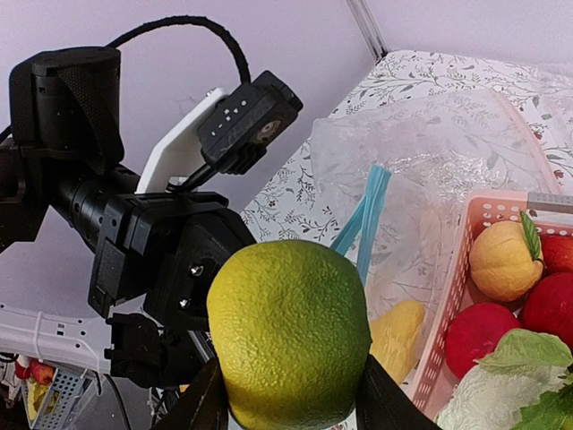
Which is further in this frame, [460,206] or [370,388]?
[460,206]

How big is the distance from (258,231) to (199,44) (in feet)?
1.118

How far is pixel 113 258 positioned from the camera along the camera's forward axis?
12.3 cm

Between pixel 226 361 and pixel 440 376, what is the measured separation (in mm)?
268

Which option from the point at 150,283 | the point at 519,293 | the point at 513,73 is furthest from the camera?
the point at 513,73

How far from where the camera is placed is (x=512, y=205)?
237 mm

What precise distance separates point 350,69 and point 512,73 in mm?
374

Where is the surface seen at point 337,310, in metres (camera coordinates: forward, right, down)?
(0.085, 0.015, 0.028)

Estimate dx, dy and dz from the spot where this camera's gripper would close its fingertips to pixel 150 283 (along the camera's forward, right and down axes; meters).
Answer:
(0.052, -0.073, -0.016)

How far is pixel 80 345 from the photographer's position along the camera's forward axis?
28.0 centimetres

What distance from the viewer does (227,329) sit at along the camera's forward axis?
81mm

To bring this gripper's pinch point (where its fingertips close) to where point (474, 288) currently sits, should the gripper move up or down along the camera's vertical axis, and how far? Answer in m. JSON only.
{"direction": "down", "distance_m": 0.027}

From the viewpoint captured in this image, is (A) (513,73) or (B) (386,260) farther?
(A) (513,73)

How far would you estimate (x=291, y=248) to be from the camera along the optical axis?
96mm

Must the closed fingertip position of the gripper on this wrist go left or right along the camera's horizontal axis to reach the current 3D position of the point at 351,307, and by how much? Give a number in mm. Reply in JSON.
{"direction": "right", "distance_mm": 18}

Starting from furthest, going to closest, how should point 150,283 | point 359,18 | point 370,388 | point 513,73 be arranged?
point 359,18 → point 513,73 → point 150,283 → point 370,388

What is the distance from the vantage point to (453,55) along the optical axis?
0.509 meters

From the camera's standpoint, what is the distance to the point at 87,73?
126 millimetres

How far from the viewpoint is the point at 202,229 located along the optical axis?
142 millimetres

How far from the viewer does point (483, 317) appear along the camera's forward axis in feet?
0.690

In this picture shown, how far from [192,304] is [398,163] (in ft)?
1.240

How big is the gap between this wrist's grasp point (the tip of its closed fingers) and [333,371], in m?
0.021

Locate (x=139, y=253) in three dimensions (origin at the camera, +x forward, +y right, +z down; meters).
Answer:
(0.129, -0.069, 0.019)

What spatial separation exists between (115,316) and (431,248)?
0.405m

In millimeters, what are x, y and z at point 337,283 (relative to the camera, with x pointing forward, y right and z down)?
(90, 15, 21)

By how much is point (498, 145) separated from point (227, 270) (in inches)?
16.85

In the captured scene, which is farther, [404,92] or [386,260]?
[404,92]
